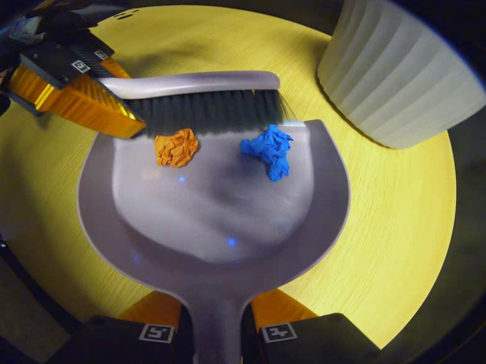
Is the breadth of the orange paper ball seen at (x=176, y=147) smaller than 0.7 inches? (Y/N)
N.
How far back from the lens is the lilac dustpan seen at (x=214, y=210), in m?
0.169 meters.
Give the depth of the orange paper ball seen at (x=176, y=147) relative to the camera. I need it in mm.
172 millimeters.
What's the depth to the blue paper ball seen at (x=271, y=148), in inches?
6.6 inches.
